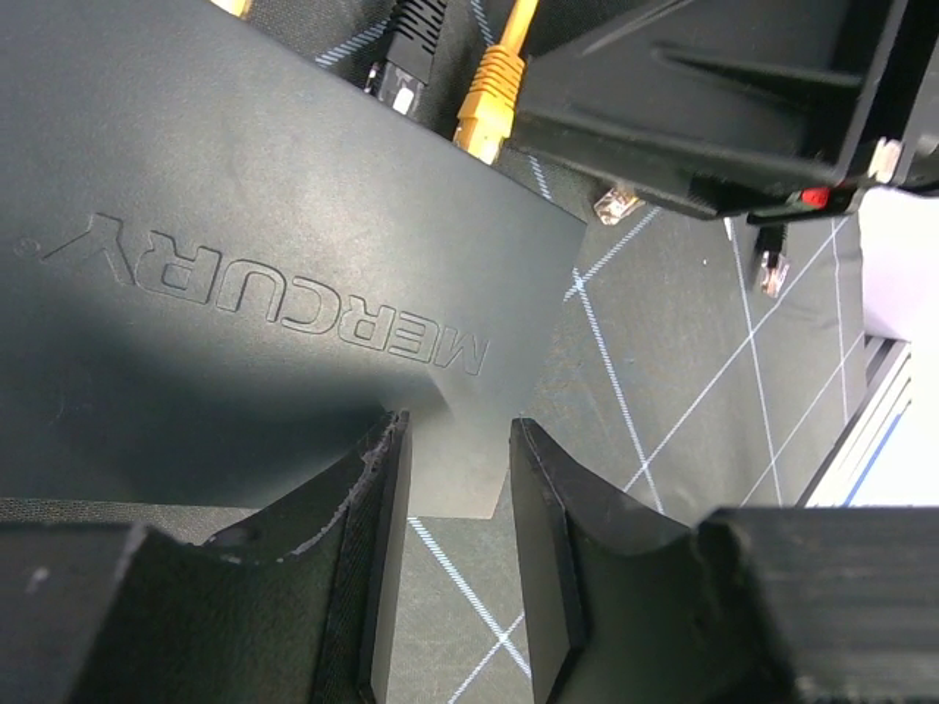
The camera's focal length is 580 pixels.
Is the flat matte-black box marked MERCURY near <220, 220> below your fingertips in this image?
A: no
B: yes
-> A
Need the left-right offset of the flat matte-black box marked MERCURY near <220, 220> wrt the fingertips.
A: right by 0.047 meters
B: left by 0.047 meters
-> B
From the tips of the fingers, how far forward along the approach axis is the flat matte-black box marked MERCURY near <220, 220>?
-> 0.014 meters.
